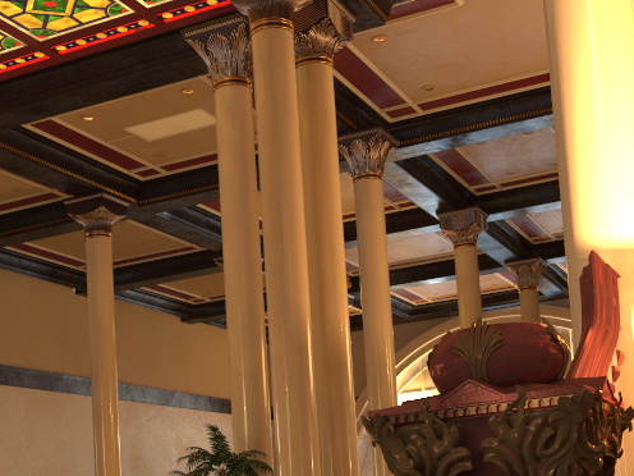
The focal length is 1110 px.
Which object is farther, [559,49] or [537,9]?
[537,9]

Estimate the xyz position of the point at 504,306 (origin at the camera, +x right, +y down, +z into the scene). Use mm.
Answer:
(4279, 1573, 25327)

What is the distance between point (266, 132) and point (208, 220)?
8.37m

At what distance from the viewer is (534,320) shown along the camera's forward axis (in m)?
20.7

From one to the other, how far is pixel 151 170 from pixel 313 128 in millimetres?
5746

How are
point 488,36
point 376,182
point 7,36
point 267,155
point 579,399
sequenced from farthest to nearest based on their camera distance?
point 376,182, point 488,36, point 7,36, point 267,155, point 579,399

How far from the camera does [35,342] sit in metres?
19.5

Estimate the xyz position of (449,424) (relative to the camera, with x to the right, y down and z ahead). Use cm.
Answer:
(27, 37, 219)

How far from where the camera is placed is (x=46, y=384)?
767 inches

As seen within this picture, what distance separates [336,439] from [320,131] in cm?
274

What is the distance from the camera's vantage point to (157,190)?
1575 cm

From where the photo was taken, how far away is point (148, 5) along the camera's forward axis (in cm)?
1085

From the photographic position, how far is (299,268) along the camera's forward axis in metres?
9.04

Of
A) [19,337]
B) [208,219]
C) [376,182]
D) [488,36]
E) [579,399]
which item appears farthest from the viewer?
[19,337]

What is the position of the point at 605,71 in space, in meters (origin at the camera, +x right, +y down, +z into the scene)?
(1.02, -0.58, 4.13)

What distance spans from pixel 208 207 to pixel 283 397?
8774 mm

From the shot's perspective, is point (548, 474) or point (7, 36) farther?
point (7, 36)

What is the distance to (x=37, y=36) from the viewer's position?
1126cm

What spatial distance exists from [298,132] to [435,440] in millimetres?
7368

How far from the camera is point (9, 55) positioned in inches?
455

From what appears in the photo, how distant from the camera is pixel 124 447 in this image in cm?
2133

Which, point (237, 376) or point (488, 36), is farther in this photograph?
point (488, 36)

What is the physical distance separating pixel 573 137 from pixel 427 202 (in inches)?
501
